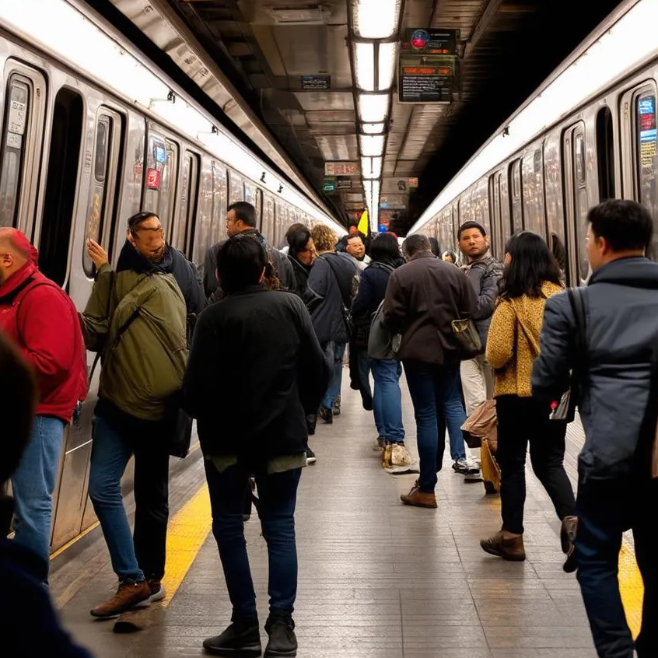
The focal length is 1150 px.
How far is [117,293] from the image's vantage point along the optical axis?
5284 mm

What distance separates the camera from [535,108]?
10.4 meters

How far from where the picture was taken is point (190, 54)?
10494 mm

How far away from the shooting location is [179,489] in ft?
26.5

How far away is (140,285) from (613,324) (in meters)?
2.28

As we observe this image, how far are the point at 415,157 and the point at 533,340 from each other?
2579 cm

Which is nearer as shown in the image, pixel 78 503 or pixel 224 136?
pixel 78 503

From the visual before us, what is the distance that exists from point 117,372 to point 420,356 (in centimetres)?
256

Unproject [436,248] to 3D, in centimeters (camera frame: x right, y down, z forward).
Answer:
(94, -70, 1002)

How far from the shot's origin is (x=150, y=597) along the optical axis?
5.36 metres

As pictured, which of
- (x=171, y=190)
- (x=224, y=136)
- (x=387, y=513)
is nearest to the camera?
(x=387, y=513)

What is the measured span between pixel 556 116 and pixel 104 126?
415 cm

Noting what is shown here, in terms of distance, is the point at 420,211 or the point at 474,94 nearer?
the point at 474,94

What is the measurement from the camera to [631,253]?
157 inches

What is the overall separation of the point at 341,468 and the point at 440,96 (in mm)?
6851

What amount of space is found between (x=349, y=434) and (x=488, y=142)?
4.99m

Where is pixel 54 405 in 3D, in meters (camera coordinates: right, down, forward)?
(-1.11, 0.31, 4.65)

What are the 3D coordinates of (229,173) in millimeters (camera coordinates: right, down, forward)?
(-1074, -1667, 12422)

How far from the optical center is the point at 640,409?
383cm

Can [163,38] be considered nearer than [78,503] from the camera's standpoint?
No

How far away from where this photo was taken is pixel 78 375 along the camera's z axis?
4793 mm

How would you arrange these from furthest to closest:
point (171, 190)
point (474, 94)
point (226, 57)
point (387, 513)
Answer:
point (474, 94)
point (226, 57)
point (171, 190)
point (387, 513)

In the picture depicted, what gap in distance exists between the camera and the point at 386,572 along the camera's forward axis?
5.89 metres
